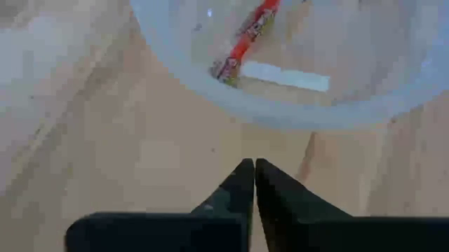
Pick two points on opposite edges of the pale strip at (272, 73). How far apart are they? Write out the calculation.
Physical size ≈ 6.6 cm
Edge pixels: (241, 67), (328, 85)
Size in pixels = √((328 − 241)² + (85 − 67)²) = 89 px
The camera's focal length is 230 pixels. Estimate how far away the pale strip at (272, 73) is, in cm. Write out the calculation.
Depth = focal length × physical size ÷ size in pixels = 230 × 6.6 ÷ 89 = 17.1 cm
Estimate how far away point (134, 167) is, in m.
0.154
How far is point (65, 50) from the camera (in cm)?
18.4
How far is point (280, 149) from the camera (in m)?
0.153
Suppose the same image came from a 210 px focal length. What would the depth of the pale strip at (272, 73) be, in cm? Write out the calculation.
Depth = focal length × physical size ÷ size in pixels = 210 × 6.6 ÷ 89 = 15.6 cm
